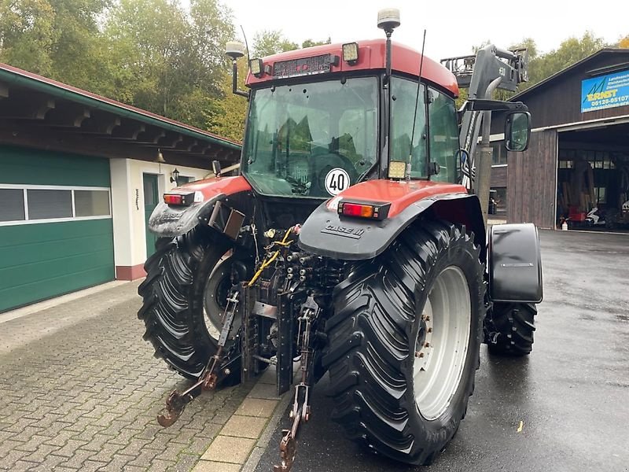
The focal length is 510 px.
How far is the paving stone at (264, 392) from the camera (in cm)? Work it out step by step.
Opposite edges: (248, 394), (278, 397)
Actual size: about 23.7 cm
Size in pixels = sqrt((278 - 248)^2 + (397 - 394)^2) = 30 px
Depth = focal length * actual size / size in pixels = 510 * 23.7 / 30 = 402.9 cm
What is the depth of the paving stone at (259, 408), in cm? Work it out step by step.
Opposite edges: (235, 414), (277, 400)
Actual size: about 32.3 cm
Size in pixels = sqrt((277 - 235)^2 + (414 - 400)^2) = 44 px
Depth = focal length * actual size / size in pixels = 510 * 32.3 / 44 = 374.4 cm
